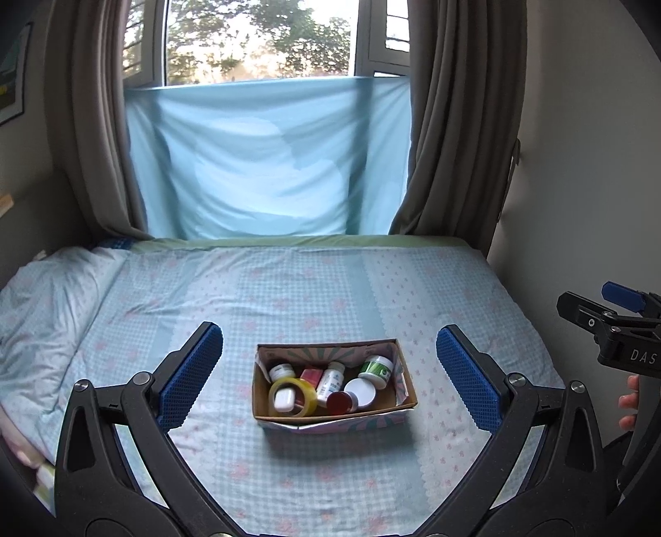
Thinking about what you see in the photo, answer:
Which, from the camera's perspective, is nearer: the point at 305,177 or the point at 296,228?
the point at 305,177

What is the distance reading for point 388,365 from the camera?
51.9cm

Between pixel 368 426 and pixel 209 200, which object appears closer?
pixel 368 426

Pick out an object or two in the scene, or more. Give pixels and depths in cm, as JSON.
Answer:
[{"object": "green-labelled jar", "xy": [376, 371], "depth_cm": 49.8}, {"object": "red-capped tin", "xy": [340, 402], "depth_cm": 44.1}, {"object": "pale blue checked bedsheet", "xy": [290, 297], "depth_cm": 75.1}, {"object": "brown cardboard box", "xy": [403, 378], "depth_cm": 47.1}, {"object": "smooth white earbud case", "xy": [286, 400], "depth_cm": 44.4}, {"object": "glossy yellow tape roll", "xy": [308, 398], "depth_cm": 44.1}]

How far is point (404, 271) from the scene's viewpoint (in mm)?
857

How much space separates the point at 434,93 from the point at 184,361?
953 mm

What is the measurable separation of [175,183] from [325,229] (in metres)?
0.79

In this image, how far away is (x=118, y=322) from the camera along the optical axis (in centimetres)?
59.4

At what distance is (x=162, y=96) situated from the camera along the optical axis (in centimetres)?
76.5

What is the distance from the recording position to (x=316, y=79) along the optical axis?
83.6 cm

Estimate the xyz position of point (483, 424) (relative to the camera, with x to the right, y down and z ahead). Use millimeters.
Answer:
(55, 62, 63)

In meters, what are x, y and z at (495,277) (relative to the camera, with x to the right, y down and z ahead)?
(0.650, 0.099, 0.850)

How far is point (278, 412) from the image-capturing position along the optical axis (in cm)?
44.4

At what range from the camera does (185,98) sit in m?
0.80

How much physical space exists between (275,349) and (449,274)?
65.5cm

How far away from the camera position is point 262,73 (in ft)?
2.70

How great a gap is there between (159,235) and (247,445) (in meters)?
1.22

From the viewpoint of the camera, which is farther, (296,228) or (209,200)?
(296,228)
